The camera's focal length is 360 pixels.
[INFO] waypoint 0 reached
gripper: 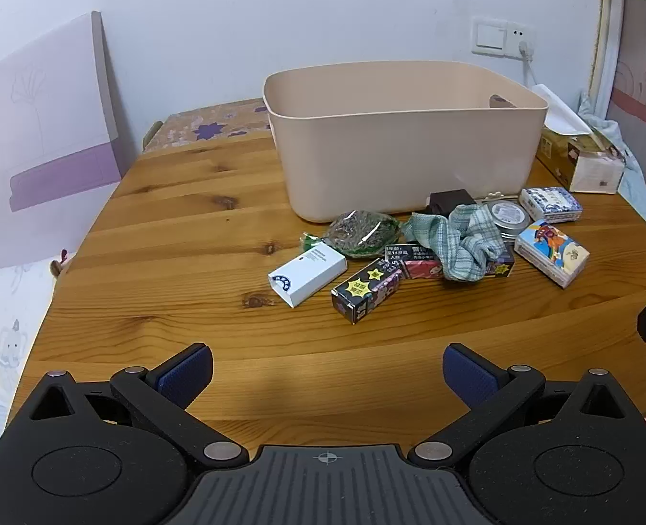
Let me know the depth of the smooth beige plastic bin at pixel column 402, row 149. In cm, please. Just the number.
29.3
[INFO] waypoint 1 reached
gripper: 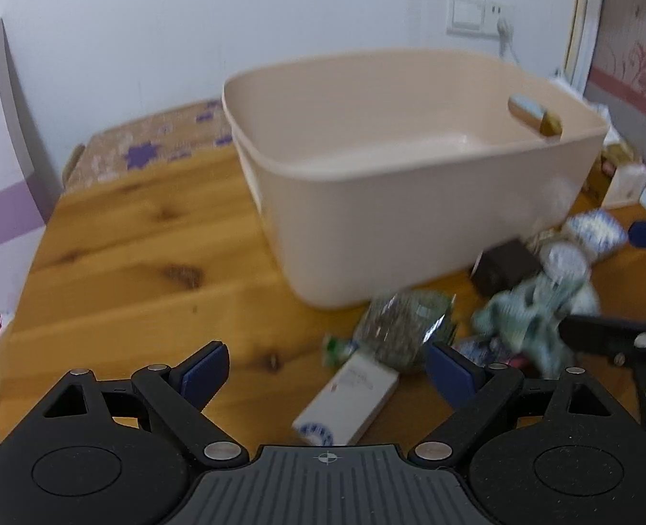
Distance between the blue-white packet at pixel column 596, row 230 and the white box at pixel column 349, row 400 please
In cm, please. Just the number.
27.2
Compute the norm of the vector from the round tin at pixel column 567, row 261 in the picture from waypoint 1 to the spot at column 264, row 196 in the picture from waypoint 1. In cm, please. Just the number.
23.6
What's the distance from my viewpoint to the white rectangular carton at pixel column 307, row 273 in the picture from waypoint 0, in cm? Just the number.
28.9
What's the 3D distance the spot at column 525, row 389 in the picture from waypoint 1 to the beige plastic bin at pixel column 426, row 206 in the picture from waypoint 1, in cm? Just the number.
11.9
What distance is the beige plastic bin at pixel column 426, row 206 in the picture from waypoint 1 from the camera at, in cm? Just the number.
18.2
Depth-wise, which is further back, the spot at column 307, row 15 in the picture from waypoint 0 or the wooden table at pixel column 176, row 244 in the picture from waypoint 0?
spot at column 307, row 15 in the picture from waypoint 0
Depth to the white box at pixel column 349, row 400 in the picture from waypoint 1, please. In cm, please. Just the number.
18.7
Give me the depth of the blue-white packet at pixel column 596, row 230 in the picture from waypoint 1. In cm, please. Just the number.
26.1
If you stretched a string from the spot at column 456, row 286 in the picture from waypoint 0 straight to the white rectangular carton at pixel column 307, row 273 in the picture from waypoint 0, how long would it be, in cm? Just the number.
12.6
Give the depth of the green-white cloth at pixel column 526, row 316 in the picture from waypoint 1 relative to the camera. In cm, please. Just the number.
16.6
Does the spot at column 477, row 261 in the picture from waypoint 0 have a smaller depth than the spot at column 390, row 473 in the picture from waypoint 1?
No
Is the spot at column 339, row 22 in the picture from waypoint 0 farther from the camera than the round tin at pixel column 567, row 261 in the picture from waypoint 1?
Yes
